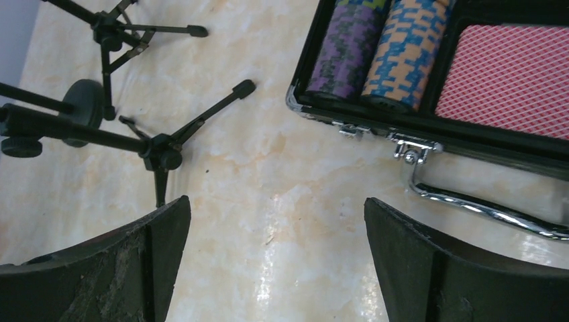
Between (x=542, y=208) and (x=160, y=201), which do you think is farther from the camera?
(x=160, y=201)

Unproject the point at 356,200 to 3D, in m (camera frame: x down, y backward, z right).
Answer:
(0.030, -0.229, 0.057)

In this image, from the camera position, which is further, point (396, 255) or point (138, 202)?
point (138, 202)

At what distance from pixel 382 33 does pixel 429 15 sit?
0.099 ft

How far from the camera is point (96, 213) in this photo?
40.1cm

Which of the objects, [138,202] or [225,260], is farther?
[138,202]

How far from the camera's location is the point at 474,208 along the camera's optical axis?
183 mm

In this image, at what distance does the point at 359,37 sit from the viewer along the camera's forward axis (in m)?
0.203

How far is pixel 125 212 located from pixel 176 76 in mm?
185

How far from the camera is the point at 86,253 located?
0.078m

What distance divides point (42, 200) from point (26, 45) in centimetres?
43.8

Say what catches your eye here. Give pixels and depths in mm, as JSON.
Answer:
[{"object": "case handle", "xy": [470, 206], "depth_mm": 184}]

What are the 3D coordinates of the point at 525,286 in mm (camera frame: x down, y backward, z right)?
(22, -51, 42)

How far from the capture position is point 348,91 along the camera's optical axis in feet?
0.671

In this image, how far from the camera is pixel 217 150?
12.16 inches

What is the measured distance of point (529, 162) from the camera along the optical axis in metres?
0.151

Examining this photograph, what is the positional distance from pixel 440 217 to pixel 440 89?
8.7 centimetres

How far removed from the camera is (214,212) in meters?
0.297
